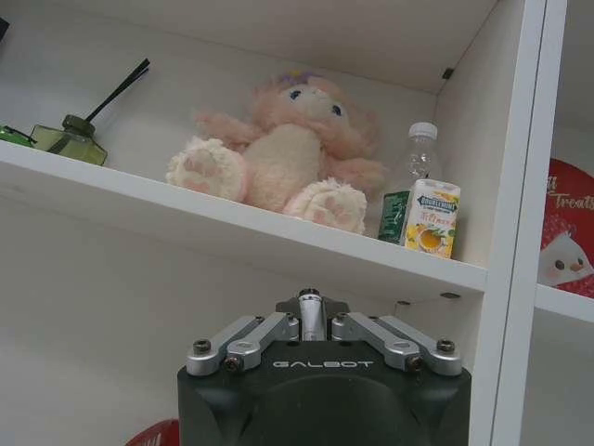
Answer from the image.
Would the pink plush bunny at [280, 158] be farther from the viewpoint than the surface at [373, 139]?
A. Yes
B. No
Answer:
B. No
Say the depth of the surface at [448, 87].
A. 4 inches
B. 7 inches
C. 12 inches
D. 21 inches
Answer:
D. 21 inches
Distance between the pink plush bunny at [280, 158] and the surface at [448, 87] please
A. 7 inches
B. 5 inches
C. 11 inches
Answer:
C. 11 inches
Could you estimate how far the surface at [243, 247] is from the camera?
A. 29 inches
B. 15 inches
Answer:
B. 15 inches
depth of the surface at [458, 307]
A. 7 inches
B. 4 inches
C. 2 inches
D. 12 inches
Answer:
D. 12 inches
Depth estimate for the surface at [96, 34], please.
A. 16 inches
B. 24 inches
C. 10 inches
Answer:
B. 24 inches
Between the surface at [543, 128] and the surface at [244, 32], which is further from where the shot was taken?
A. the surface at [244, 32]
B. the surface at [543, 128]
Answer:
A. the surface at [244, 32]
